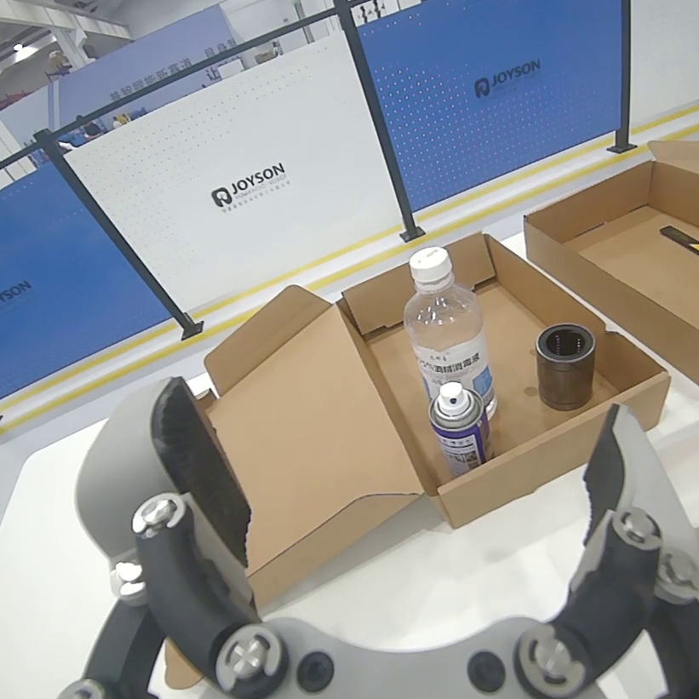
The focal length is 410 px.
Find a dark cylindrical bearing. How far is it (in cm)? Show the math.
Location: (565, 348)
Edges: (566, 323), (566, 409)
Apparent span = 409 - 323 = 86 px
Physical span ~ 8.1 cm
Distance = focal length * physical span / apparent span = 410 * 8.1 / 86 = 38.6 cm
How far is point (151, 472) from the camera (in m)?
0.09
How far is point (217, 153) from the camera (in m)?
2.00
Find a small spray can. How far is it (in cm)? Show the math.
Location: (460, 421)
Edges: (437, 435), (486, 415)
Apparent span = sqrt((486 - 437)**2 + (435 - 415)**2) = 53 px
Physical span ~ 4.1 cm
Distance = focal length * physical span / apparent span = 410 * 4.1 / 53 = 31.7 cm
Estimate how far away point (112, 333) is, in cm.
238.7
